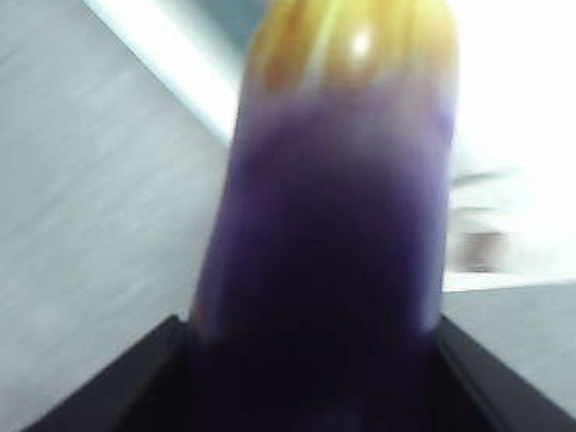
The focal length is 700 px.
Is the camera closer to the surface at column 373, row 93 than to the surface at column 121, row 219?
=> yes
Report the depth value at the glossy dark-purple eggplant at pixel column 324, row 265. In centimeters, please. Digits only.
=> 9.7
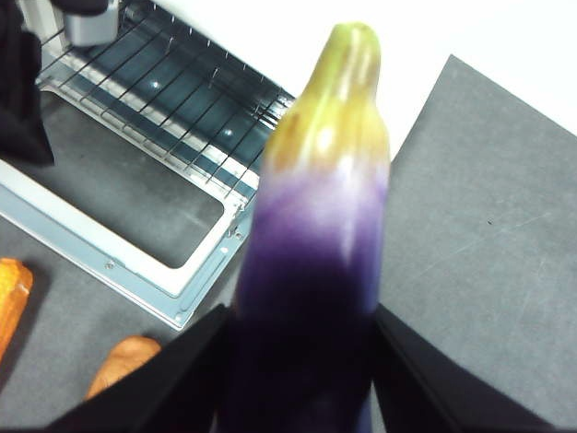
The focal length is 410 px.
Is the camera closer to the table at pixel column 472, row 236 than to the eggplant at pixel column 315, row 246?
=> no
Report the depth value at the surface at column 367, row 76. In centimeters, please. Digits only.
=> 11.0
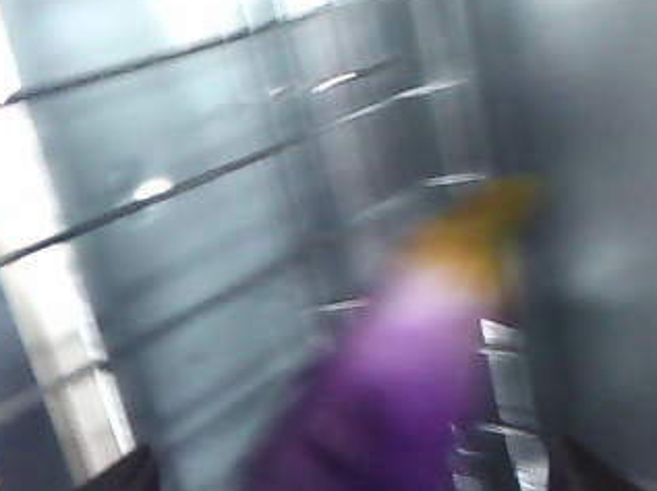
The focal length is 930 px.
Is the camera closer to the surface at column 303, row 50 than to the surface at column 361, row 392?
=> no
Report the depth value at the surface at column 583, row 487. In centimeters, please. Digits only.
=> 10.5
